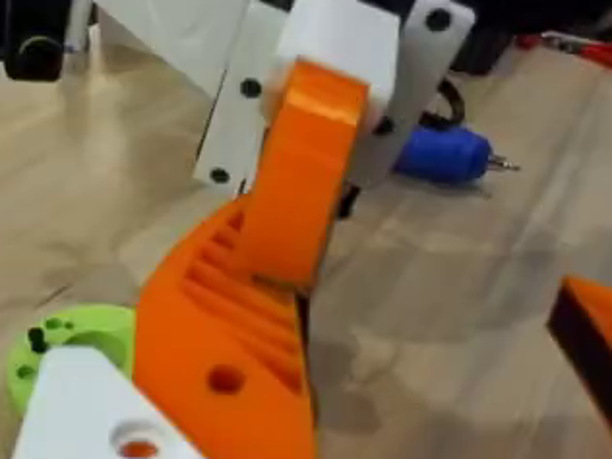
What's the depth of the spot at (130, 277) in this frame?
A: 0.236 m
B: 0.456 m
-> B
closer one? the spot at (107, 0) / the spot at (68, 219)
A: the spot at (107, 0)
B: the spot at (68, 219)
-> A
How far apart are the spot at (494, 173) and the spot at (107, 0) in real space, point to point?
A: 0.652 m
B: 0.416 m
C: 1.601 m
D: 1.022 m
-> B
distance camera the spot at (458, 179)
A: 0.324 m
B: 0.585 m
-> B
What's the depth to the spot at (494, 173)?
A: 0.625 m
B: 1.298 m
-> A
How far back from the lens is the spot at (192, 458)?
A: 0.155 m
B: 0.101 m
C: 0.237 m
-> B
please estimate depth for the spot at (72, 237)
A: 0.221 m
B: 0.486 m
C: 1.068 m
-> B
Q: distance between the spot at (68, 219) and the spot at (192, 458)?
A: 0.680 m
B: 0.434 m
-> B
